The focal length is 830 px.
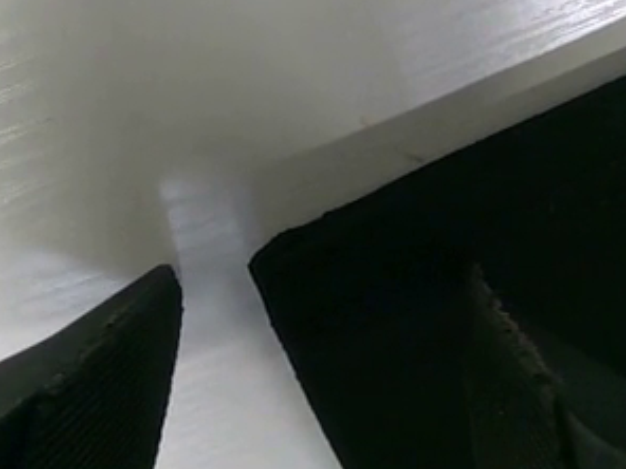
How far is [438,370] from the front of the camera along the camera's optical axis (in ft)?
0.580

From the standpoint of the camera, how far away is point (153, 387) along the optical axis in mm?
132

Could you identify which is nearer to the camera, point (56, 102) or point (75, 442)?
point (75, 442)

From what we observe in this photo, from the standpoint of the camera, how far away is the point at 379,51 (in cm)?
13.5

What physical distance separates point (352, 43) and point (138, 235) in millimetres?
50

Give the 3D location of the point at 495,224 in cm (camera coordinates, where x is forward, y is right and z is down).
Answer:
(15.7, 3.5, -0.2)

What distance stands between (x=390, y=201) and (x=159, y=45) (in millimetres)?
50

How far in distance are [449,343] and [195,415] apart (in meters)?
0.054

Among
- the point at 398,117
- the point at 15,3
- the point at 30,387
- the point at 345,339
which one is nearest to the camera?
the point at 30,387

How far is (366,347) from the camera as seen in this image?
0.169 meters

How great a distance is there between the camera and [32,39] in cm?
12.4

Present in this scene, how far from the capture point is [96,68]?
12.8 centimetres

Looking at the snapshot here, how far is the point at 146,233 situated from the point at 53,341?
0.041 m

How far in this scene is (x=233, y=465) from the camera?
18.4cm

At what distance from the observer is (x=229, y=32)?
0.129 metres

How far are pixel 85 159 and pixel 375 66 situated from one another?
0.163 ft

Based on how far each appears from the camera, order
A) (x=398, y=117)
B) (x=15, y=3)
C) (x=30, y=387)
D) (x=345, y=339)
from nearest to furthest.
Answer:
(x=30, y=387), (x=15, y=3), (x=398, y=117), (x=345, y=339)

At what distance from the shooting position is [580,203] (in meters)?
0.158

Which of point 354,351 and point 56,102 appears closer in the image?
point 56,102

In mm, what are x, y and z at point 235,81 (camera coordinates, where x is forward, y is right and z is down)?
(133, -12, -25)

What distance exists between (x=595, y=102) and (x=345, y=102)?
46 millimetres

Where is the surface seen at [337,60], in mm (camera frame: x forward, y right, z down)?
(134, 4, -28)

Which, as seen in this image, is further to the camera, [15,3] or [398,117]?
[398,117]
